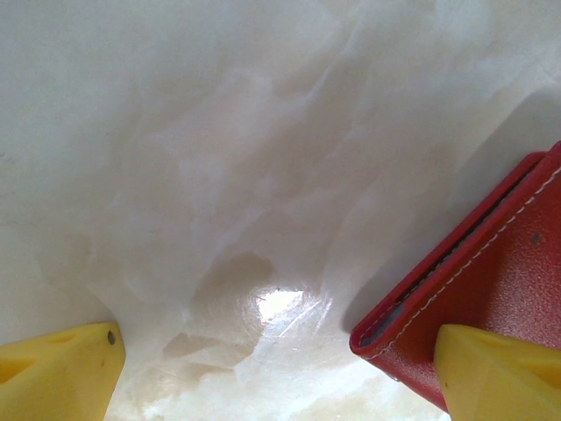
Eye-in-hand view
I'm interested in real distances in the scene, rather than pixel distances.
Checking: how far is the spot at 131,118 from the spot at 81,206?
0.9 in
Report the depth value at the spot at 131,118.
3.0 in
nearer the camera? the spot at 195,163 or the spot at 355,378
the spot at 195,163
In this picture, how far from the camera is the spot at 81,206?
3.1 in
What distance is the spot at 369,147 from the camera at?
3.3 in
Tell me the distance between the camera and the spot at 439,170.
3.5 in
Depth estimate for the spot at 271,261, please.
3.6 in
